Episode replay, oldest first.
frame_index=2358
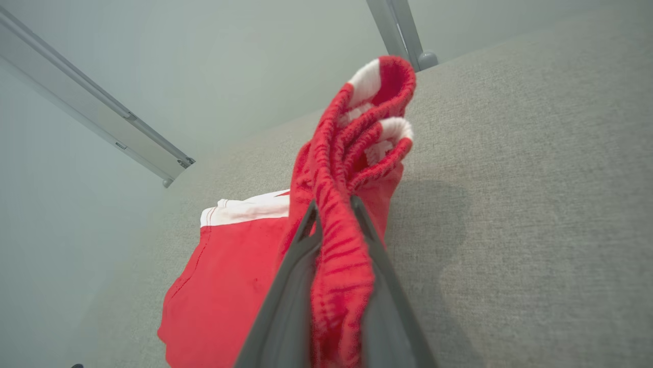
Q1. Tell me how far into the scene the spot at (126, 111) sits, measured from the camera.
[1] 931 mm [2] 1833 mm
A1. [1]

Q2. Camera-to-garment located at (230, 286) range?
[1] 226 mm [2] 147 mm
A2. [1]

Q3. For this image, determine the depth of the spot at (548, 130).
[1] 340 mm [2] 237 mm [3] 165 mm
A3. [3]

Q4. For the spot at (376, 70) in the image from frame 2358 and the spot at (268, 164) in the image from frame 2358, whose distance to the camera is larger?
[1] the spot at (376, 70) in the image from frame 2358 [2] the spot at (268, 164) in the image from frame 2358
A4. [2]

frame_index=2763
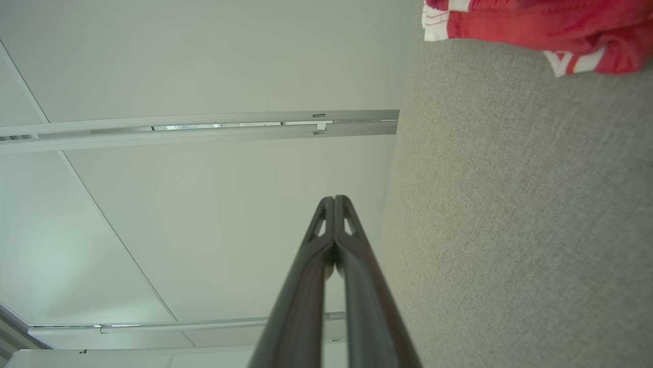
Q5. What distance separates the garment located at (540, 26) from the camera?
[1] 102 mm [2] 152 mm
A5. [1]

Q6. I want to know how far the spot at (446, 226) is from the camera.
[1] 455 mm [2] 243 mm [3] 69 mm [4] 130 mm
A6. [2]

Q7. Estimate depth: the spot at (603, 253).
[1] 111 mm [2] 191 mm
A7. [1]

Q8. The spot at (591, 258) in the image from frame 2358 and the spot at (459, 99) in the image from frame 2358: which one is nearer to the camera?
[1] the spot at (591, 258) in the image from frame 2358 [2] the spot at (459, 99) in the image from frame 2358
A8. [1]

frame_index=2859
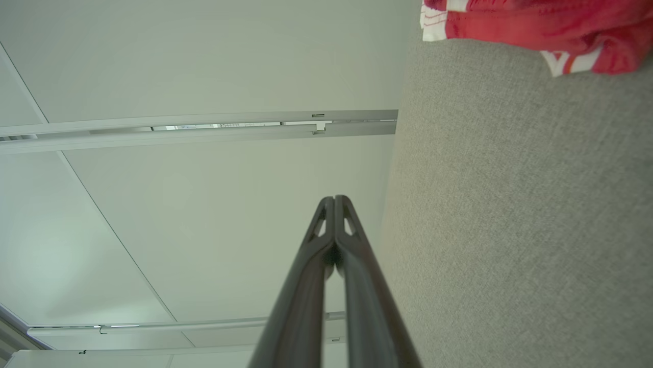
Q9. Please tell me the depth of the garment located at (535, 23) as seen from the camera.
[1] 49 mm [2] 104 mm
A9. [2]

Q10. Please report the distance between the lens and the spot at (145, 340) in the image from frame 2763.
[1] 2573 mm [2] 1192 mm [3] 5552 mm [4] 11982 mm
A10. [2]

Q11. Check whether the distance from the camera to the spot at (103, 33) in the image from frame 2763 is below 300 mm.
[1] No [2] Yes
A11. [1]

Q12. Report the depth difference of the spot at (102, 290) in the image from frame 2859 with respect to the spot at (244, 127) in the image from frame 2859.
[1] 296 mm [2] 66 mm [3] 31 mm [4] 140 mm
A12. [1]

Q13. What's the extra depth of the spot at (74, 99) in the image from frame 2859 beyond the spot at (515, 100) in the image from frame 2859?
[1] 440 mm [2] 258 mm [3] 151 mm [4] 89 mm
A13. [1]

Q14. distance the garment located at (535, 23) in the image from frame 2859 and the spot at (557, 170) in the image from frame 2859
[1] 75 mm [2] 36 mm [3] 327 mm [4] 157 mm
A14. [1]

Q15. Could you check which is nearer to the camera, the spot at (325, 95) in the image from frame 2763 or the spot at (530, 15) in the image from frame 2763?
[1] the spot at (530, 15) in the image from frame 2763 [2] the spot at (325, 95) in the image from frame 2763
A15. [1]

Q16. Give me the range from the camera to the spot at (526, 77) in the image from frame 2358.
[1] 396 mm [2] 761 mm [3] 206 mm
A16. [3]

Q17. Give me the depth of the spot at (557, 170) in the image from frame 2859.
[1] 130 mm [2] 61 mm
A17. [1]

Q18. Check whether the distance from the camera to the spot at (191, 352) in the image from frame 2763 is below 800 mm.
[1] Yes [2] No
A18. [2]

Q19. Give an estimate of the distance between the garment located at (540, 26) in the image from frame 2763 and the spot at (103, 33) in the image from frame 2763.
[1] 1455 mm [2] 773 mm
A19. [2]

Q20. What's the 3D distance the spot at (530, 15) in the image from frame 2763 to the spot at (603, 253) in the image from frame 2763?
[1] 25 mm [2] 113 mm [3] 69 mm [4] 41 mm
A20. [2]

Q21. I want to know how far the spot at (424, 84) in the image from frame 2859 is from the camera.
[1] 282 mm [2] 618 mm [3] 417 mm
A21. [1]

